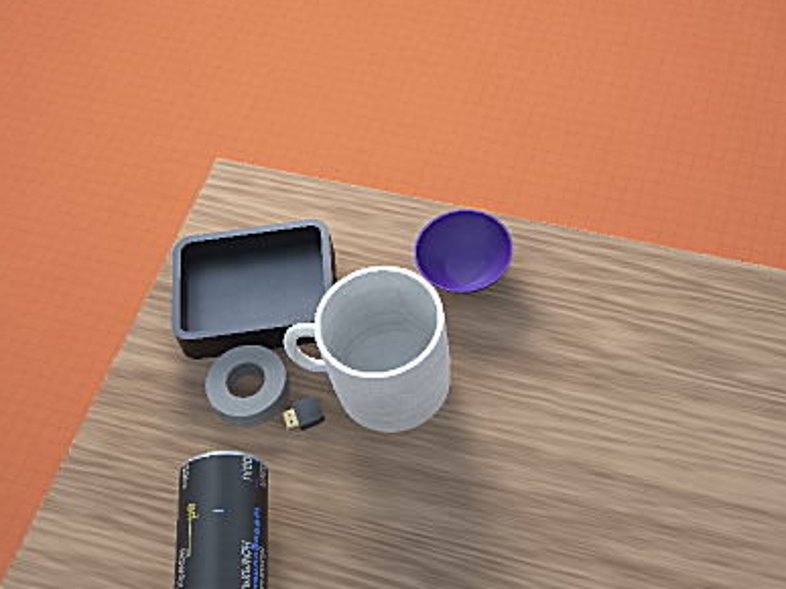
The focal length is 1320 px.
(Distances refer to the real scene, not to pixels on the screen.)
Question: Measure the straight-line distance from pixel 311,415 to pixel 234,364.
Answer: 0.078m

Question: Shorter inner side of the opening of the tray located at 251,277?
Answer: 0.091m

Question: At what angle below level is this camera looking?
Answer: 57 degrees

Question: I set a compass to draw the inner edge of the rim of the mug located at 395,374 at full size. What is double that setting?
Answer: 0.090m

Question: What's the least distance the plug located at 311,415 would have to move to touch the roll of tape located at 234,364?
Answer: 0.005m

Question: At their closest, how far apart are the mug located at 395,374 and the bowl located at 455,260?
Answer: 0.033m

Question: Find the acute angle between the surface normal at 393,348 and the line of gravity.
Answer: 0 degrees

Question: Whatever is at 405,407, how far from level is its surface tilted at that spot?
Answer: 88 degrees

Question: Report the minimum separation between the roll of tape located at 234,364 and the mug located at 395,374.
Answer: 0.016m

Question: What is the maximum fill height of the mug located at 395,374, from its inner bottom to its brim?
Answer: 0.089m

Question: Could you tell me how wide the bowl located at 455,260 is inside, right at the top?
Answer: 0.081m

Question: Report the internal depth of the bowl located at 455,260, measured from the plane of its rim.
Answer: 0.025m

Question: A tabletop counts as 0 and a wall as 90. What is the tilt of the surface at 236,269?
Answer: 0 degrees

